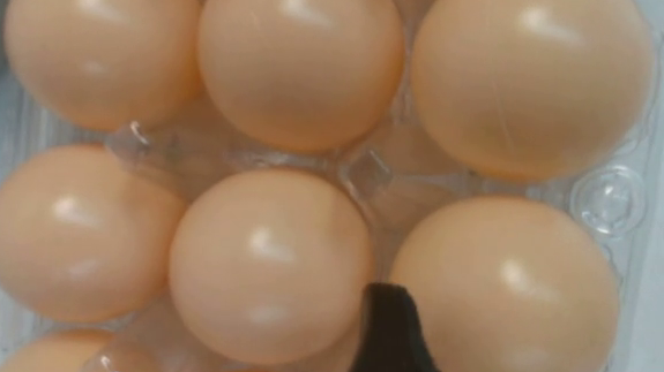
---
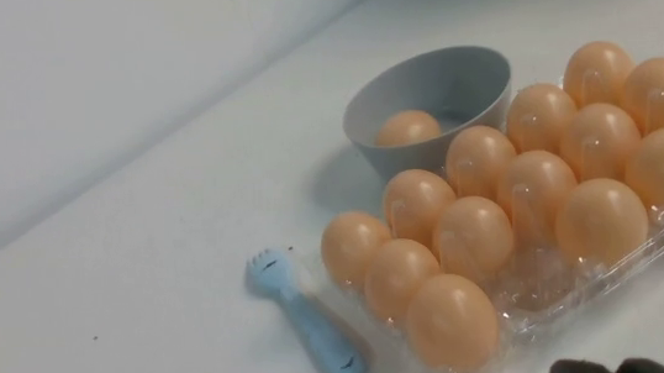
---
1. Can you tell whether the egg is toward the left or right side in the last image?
right
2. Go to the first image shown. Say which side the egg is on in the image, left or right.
left
